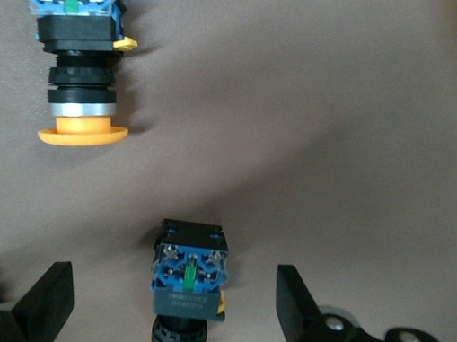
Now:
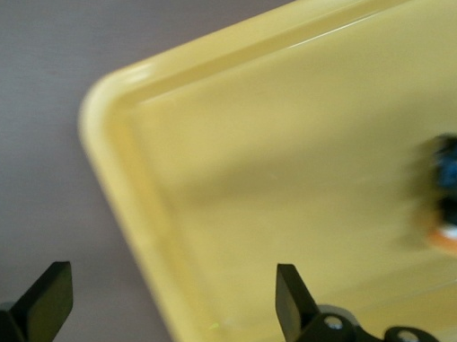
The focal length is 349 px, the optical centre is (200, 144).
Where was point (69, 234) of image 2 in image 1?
out of view
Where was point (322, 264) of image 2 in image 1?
out of view
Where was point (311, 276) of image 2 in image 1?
out of view
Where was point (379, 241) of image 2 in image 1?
out of view
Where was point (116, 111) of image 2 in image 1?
out of view
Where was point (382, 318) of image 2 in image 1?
out of view
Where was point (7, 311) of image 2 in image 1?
on the gripper
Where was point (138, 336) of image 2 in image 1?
[417, 67]
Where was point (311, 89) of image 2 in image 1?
out of view
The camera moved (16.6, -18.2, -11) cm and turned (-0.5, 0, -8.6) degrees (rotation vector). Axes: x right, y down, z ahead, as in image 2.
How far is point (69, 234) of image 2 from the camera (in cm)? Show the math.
Match in image 1: out of view, so can't triangulate
Depth ≈ 26.6 cm
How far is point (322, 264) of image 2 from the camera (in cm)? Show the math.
Match in image 1: out of view, so can't triangulate
Depth ≈ 26.9 cm
